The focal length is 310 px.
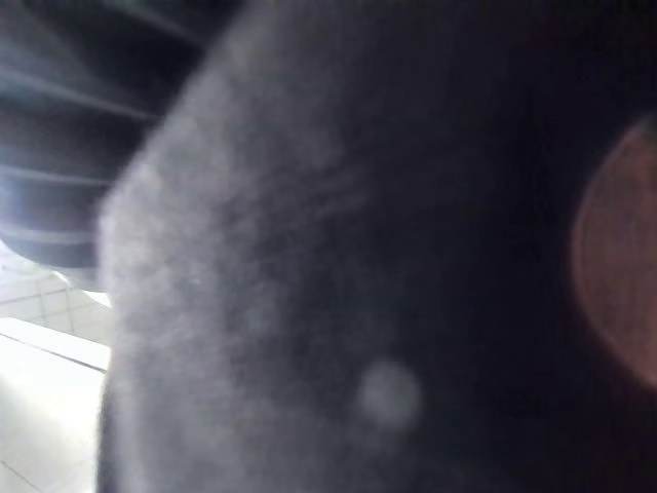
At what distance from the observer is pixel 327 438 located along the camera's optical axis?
0.172 feet

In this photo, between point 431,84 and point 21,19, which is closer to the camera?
point 431,84

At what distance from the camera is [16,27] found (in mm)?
74

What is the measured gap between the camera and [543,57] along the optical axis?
1.91 inches

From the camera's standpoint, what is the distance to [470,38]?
5.2cm

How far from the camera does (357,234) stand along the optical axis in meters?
0.063

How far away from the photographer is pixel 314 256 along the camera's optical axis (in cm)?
6.6

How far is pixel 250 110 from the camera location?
69 millimetres

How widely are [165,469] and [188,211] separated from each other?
5.4 cm

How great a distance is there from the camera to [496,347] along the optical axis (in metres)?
0.049

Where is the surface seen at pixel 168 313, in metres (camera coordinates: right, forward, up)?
(-0.034, 0.071, -0.013)

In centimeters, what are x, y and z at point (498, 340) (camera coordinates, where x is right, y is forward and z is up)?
(2.8, 4.9, -1.3)

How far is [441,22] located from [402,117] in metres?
0.021

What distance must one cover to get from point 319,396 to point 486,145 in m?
0.052

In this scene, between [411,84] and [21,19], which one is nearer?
[411,84]

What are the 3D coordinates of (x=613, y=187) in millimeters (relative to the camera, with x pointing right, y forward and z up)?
(54, 56, 13)

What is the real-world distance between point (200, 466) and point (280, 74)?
3.18 inches

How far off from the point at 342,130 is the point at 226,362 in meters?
0.056

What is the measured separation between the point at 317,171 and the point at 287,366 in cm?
4.1

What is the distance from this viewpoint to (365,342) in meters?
0.061

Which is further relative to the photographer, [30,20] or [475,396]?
[30,20]
